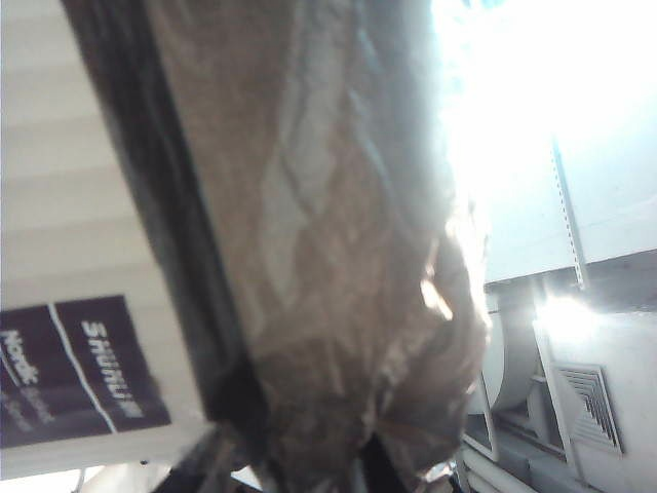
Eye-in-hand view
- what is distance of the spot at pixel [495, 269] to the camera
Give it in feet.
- approx. 12.4 feet
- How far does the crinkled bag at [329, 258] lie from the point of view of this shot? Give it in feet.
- approx. 0.3 feet
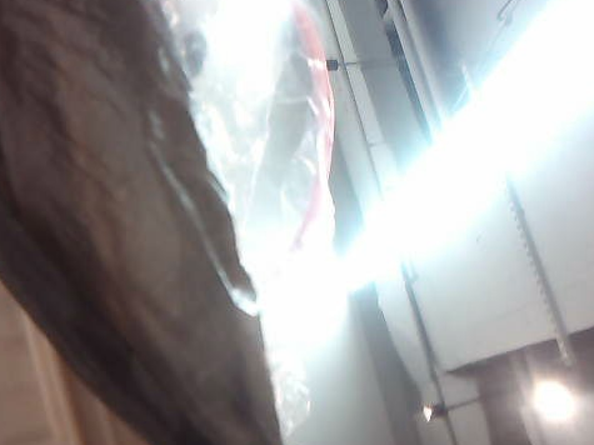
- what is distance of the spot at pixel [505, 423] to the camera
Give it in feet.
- approx. 13.4 feet
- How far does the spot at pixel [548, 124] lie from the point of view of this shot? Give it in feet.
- approx. 8.4 feet
